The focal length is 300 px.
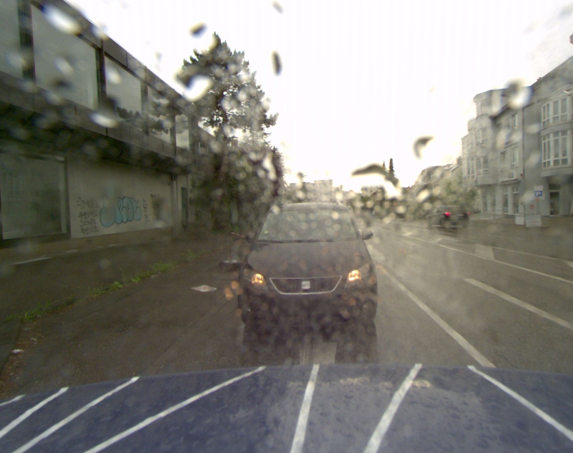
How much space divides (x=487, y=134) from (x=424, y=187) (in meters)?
40.9

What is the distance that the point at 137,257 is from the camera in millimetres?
10803

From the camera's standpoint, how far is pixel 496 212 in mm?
27978

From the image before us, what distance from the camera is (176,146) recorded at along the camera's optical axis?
1787 cm

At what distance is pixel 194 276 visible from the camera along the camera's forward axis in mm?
7996

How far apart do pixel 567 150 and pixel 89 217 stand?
1090 inches

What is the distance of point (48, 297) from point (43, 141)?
16.2ft

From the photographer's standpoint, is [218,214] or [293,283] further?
[218,214]

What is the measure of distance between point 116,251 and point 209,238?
18.7 feet

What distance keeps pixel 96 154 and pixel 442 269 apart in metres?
11.4

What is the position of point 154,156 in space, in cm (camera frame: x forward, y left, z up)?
(1360, 557, 305)

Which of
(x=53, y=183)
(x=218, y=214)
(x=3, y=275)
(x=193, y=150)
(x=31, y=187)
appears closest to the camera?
(x=3, y=275)

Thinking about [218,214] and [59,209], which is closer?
[59,209]

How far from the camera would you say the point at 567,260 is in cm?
784

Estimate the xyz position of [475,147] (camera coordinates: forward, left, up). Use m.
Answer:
(29.23, -19.90, 8.27)

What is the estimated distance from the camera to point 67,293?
6429 mm

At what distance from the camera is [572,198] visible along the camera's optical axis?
20496 millimetres

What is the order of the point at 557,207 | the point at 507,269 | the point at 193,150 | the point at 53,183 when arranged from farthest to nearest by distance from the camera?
the point at 557,207
the point at 193,150
the point at 53,183
the point at 507,269

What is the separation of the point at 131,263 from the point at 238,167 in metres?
13.3

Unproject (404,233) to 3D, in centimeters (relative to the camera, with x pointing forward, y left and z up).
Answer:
(1860, -763, -42)

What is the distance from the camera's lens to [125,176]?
13.7m

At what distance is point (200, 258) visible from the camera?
35.2 feet

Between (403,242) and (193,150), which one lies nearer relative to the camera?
(403,242)
